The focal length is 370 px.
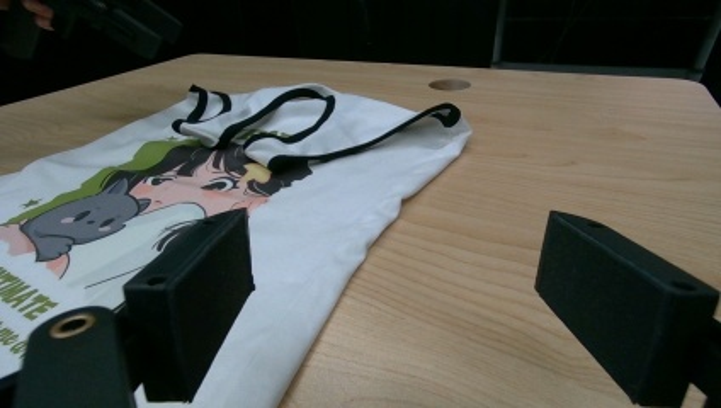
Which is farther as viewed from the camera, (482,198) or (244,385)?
(482,198)

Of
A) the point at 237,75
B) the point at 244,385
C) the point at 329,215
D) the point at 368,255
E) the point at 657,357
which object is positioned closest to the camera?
the point at 657,357

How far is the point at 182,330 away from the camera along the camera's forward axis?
6.6 cm

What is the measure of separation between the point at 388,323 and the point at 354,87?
0.362m

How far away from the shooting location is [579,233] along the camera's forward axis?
0.085 meters

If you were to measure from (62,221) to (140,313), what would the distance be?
0.786 feet

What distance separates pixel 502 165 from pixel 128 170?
11.44 inches

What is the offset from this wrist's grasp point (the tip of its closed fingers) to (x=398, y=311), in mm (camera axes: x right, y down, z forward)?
(8, 41, 51)

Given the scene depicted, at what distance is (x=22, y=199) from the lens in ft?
0.885

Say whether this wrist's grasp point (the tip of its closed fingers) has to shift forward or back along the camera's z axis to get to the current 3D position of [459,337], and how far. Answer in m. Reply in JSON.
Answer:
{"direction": "forward", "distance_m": 0.038}

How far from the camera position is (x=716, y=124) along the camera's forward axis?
0.301 metres

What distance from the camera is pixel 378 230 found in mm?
208

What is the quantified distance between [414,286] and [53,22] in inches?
15.42

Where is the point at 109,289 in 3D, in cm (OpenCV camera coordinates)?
(-12.7, 4.4, 18.6)

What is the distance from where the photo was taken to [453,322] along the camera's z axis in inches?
6.17

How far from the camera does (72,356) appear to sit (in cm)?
5.2

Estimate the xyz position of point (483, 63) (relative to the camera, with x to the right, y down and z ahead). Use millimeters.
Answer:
(638, -721, 1898)

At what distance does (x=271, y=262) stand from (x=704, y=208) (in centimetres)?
24.5

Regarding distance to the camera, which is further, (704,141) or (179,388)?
(704,141)

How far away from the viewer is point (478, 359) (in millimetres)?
141

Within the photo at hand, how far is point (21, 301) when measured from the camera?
0.184m

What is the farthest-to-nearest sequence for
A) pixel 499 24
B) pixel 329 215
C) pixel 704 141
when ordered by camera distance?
1. pixel 499 24
2. pixel 704 141
3. pixel 329 215

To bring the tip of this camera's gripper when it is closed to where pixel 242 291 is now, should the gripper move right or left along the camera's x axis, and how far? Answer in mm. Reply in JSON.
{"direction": "left", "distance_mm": 39}

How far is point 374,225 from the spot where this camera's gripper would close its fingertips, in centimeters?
9.9

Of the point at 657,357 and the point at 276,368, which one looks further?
the point at 276,368

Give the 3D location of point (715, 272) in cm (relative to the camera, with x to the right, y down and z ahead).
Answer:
(16.3, 3.2, 16.9)

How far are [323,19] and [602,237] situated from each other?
1.684m
